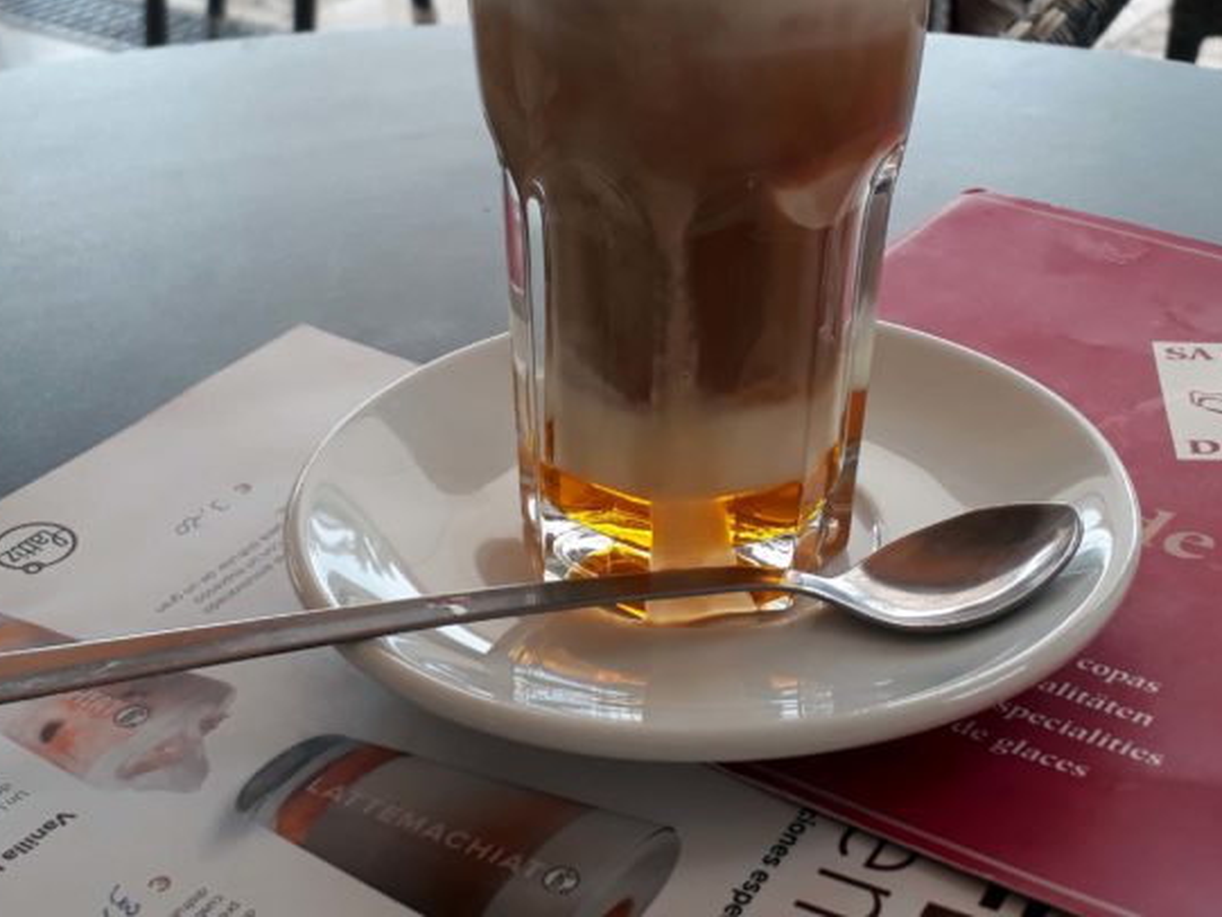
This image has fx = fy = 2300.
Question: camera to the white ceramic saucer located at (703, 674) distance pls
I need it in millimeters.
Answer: 345 millimeters

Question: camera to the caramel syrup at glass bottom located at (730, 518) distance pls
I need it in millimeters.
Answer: 385 millimeters

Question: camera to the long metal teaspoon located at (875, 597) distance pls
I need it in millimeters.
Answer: 359 millimeters

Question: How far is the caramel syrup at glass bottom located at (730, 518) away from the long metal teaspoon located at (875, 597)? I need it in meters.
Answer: 0.036 meters

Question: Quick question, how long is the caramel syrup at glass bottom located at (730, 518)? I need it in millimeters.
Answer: 52 millimeters

